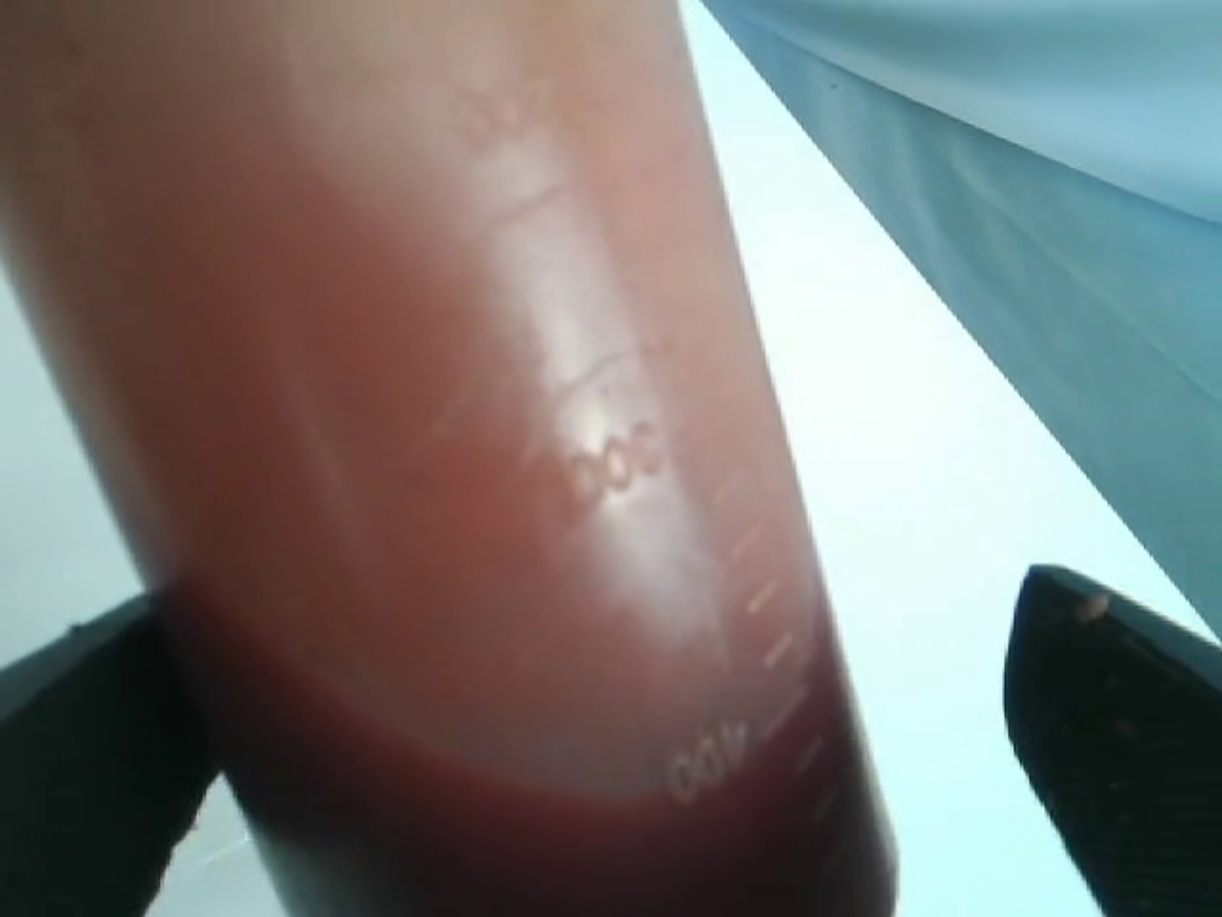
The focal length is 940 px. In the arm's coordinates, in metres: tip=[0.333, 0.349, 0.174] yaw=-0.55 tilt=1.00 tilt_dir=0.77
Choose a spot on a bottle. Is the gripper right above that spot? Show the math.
Bottle: pixel (440, 421)
Going straight down, the gripper lands at: (352, 897)
Gap right in the picture ≈ -0.034 m (as if seen from straight overhead; perspective puts the point's pixel right of the landing spot)
Gap up in the picture ≈ 0.006 m
Picture right, in the arm's axes = (cos(yaw), sin(yaw)) = (cos(-0.55), sin(-0.55)) = (0.853, -0.523)
Picture up, in the arm's axes = (-sin(yaw), cos(yaw)) = (0.523, 0.853)
Move = gap right * picture right + gap up * picture up = -0.034 * (0.853, -0.523) + 0.006 * (0.523, 0.853) = (-0.026, 0.023) m
Target = tip + move = (0.333, 0.349) + (-0.026, 0.023) = (0.307, 0.372) m
Length of the move = sqrt((-0.026)^2 + 0.023^2) = 0.035 m
Lined up (within 0.02 m)? 0.035 >= 0.02, so no
